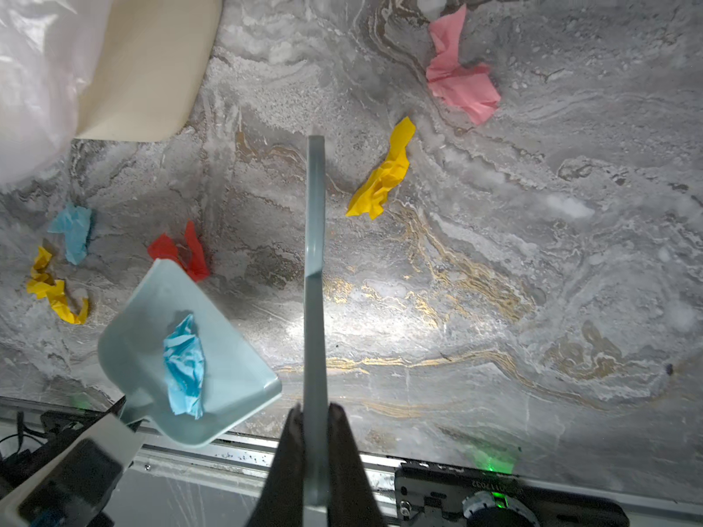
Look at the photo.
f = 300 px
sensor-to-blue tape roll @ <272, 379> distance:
blue tape roll not found
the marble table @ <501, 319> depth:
28.2 centimeters
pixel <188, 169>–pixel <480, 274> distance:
31.3 centimeters
